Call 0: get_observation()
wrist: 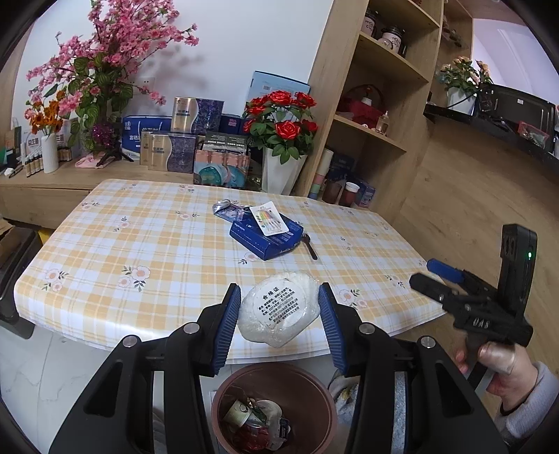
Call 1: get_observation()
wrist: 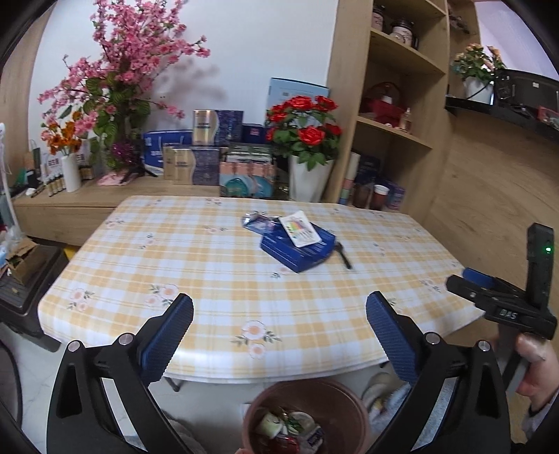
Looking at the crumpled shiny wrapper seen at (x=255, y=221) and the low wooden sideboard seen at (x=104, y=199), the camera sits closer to the crumpled shiny wrapper.
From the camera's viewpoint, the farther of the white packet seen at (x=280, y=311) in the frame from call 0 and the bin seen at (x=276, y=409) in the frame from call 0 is the bin.
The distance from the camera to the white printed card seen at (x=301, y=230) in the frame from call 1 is 21.3 inches.
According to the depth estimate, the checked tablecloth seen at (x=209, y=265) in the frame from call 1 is 17.0 inches from the camera.
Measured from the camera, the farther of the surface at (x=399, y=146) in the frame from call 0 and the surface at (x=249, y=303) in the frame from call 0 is the surface at (x=399, y=146) in the frame from call 0.
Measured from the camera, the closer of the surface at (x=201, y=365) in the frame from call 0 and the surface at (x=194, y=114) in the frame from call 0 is the surface at (x=201, y=365) in the frame from call 0.
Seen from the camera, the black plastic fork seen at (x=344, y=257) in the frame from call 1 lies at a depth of 20.3 inches.
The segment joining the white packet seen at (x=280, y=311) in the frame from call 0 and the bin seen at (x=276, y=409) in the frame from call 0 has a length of 24.5 inches.
